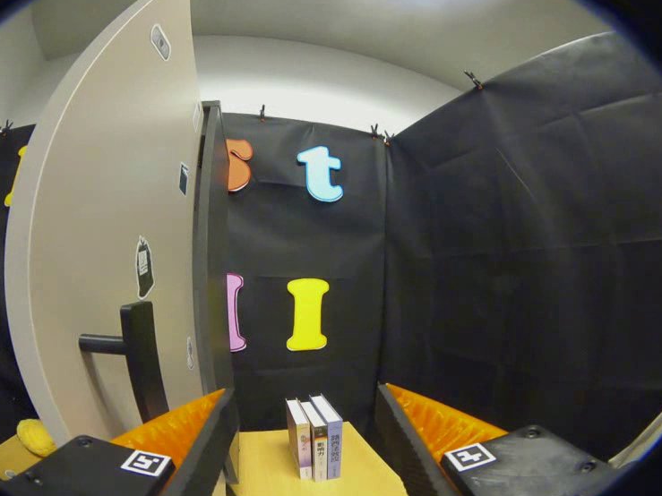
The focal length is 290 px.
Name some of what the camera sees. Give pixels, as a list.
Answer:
- black handle (135, 366)

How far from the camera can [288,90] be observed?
2.758ft

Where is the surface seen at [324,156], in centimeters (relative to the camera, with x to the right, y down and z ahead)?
(-1.2, -26.8, 70.3)

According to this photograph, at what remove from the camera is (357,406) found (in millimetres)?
663

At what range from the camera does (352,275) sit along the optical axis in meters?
0.698

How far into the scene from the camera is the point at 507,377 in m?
0.351

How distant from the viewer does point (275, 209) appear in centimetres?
63.2

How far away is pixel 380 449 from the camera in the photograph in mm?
601

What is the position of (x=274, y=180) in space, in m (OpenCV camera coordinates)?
(-0.128, -0.179, 0.639)

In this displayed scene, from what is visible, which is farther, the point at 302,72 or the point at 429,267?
the point at 302,72

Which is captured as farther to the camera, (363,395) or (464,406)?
(363,395)

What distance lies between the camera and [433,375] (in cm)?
51.6

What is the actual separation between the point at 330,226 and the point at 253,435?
0.542 metres

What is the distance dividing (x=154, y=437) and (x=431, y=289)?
0.575m

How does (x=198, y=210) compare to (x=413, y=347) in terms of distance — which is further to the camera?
(x=413, y=347)

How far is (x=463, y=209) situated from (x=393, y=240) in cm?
24.4

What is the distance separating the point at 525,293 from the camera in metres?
0.358

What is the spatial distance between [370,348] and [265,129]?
0.685 m
